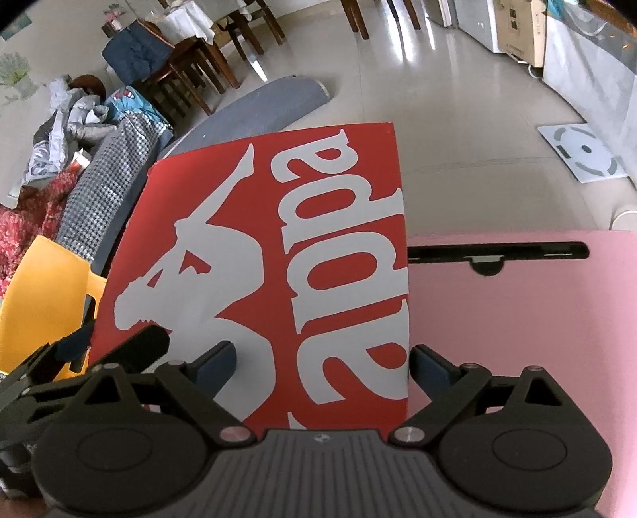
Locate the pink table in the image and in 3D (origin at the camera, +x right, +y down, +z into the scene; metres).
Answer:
[518, 319], at (0.199, 0.043, 0.248)

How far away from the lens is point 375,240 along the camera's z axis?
0.149 meters

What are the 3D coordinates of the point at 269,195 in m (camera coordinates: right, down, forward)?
(-0.031, -0.050, 0.176)

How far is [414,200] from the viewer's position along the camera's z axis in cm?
70.3

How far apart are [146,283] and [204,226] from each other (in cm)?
5.5

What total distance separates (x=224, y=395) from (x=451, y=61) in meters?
1.516

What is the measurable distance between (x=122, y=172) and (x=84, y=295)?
36.84 inches

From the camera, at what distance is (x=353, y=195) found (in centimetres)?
16.3

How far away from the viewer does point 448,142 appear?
0.759 m

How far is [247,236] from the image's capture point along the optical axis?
6.59 inches

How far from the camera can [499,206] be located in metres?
0.607

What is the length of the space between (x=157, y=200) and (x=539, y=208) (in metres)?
0.758

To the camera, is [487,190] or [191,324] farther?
[487,190]

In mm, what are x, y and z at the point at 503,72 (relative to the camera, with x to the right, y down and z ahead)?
(782, -869, 856)

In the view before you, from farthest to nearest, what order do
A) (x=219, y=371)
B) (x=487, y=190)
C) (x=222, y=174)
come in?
(x=487, y=190), (x=222, y=174), (x=219, y=371)

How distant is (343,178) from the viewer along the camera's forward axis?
16.9 cm

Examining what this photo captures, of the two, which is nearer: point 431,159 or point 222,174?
point 222,174

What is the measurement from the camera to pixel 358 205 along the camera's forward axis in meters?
0.159
